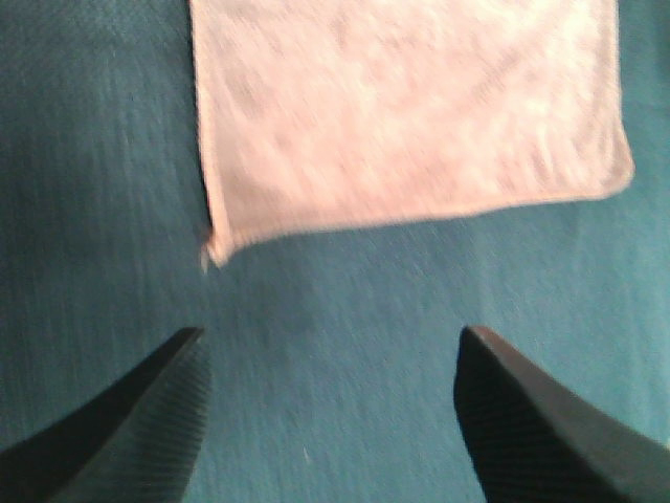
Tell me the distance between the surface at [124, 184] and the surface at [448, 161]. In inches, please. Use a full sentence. The distance separating the surface at [124, 184] and the surface at [448, 161] is roughly 6.1 in.
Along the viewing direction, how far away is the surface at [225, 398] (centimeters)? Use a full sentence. Looking through the camera, the surface at [225, 398] is about 17.9 cm away.
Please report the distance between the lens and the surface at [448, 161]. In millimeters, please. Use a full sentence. The range from the camera to the surface at [448, 161] is 255 mm.
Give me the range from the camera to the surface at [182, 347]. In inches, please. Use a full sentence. Along the camera's viewing axis, the surface at [182, 347] is 4.1 in out.
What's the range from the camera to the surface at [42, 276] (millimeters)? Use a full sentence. The camera sees the surface at [42, 276] at a depth of 146 mm.
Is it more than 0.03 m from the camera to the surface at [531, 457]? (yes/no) yes
